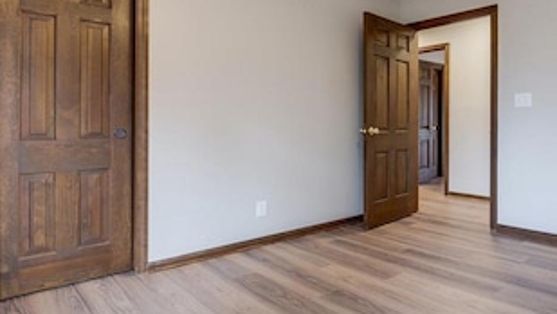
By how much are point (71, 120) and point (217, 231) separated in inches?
49.3

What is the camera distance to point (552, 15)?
301 centimetres

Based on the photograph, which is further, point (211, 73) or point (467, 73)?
point (467, 73)

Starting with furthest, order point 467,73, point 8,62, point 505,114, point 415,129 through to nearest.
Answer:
point 467,73 > point 415,129 > point 505,114 > point 8,62

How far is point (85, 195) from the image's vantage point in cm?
271

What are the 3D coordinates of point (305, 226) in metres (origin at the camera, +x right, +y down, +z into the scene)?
(0.29, 0.62, 3.68)

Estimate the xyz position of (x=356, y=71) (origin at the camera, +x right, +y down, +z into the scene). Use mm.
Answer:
(833, -893, 3925)

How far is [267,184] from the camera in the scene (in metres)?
3.41

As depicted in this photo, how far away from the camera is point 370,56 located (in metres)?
3.66

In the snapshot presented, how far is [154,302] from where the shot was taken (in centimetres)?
242

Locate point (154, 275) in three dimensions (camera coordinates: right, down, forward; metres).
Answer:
(-0.78, 0.76, 2.82)

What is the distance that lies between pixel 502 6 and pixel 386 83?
129 centimetres

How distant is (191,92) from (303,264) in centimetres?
147

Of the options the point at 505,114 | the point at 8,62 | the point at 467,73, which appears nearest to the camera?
the point at 8,62

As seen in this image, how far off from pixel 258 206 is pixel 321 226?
0.76m

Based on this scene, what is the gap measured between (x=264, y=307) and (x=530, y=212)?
256cm

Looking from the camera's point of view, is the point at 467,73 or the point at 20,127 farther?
the point at 467,73

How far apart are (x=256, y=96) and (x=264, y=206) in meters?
0.92

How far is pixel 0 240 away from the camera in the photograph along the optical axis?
248 cm

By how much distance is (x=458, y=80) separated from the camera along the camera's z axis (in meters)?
5.35

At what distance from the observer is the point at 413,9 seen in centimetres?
417

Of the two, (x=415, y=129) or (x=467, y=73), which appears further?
(x=467, y=73)

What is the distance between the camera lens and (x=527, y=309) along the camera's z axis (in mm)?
2065
